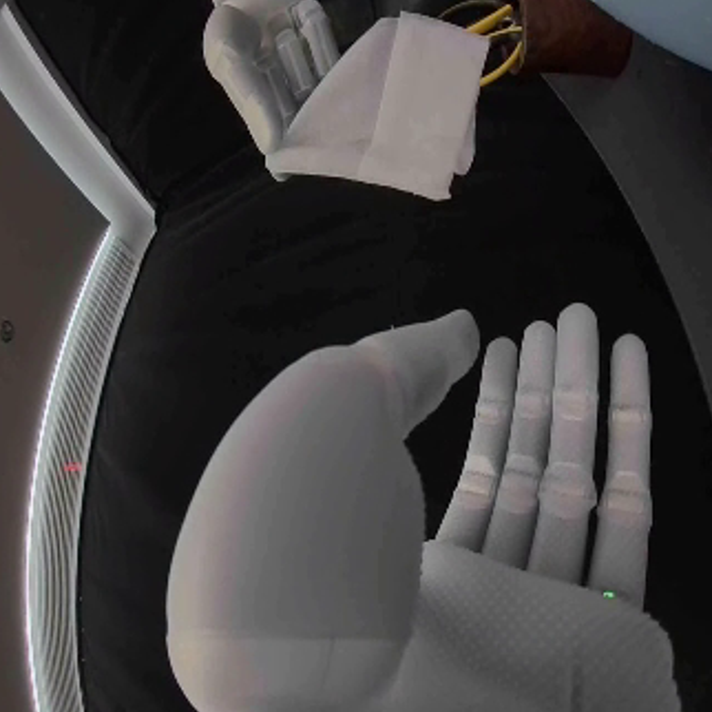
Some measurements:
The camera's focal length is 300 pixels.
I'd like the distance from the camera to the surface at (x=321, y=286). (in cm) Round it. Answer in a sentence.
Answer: The surface at (x=321, y=286) has a depth from the camera of 75 cm.
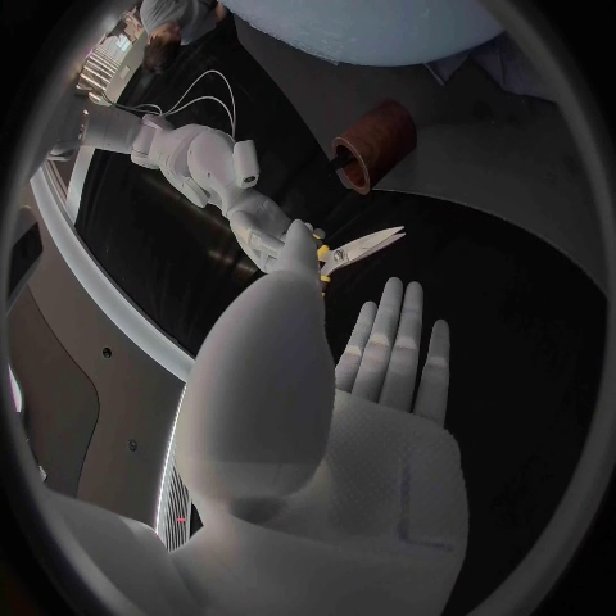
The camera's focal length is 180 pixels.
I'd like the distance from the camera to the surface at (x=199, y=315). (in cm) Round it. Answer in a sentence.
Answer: The surface at (x=199, y=315) has a depth from the camera of 118 cm.
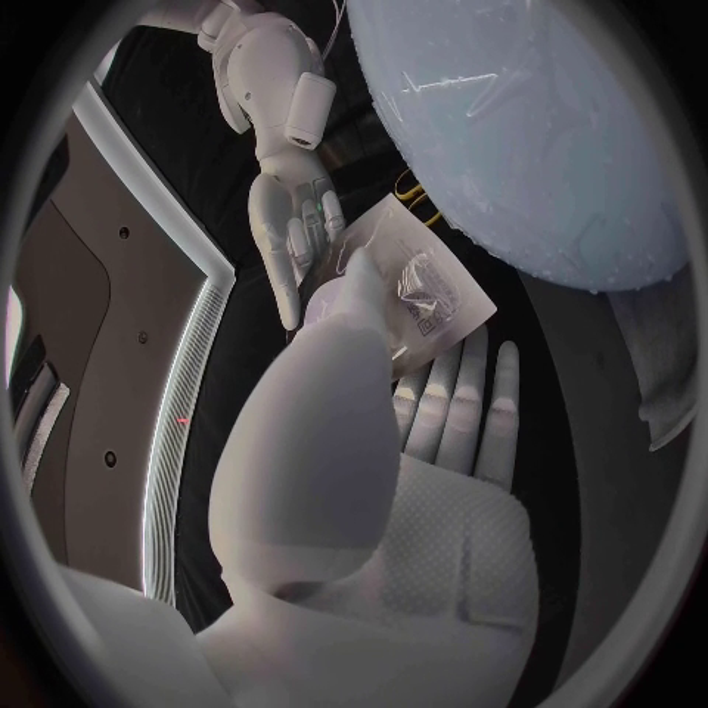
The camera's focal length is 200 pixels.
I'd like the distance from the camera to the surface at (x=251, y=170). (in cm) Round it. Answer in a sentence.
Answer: The surface at (x=251, y=170) has a depth from the camera of 89 cm.
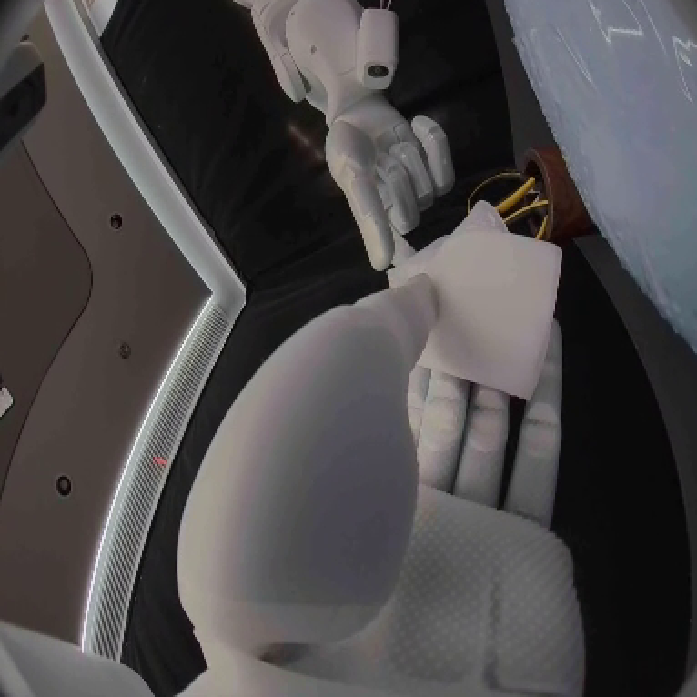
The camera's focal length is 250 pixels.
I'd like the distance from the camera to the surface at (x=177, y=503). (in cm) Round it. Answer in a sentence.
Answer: The surface at (x=177, y=503) has a depth from the camera of 91 cm.
